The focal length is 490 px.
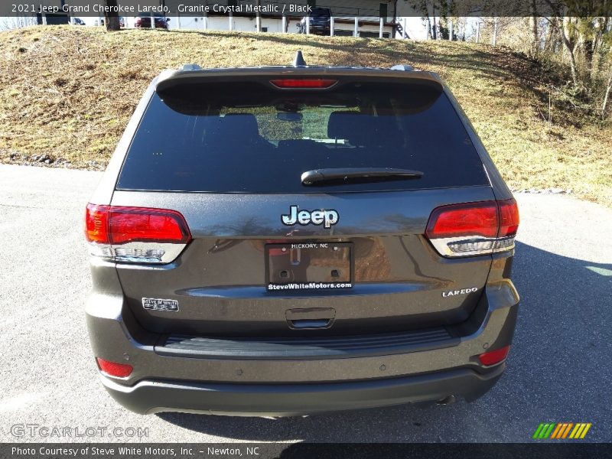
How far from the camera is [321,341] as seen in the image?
212 centimetres

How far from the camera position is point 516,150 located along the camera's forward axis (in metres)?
12.9

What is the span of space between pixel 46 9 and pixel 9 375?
106 ft

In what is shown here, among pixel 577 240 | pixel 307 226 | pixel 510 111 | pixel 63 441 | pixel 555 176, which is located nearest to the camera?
pixel 307 226

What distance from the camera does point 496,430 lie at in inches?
106

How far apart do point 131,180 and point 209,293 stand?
60 cm

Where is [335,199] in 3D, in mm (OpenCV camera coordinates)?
(124, -127, 2053)

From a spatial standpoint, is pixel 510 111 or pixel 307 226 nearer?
pixel 307 226

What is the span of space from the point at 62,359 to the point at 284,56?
17.1 m

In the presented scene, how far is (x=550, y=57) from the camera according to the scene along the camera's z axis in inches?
781

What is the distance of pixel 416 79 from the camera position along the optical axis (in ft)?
7.68

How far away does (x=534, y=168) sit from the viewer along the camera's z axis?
37.9 feet

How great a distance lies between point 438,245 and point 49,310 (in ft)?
11.3

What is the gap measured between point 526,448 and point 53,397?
2.74 m

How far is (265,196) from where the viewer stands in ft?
6.72

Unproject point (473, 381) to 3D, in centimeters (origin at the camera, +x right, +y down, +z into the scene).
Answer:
(77, 70, 224)

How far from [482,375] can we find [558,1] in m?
18.8

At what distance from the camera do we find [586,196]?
8.91 metres

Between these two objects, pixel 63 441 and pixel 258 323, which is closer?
pixel 258 323

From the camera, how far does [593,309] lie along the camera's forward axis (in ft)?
13.9

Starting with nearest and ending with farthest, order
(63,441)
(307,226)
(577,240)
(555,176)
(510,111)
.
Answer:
(307,226), (63,441), (577,240), (555,176), (510,111)

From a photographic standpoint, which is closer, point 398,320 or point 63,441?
point 398,320

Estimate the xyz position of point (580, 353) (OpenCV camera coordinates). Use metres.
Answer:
(1.98, 0.89, 3.52)
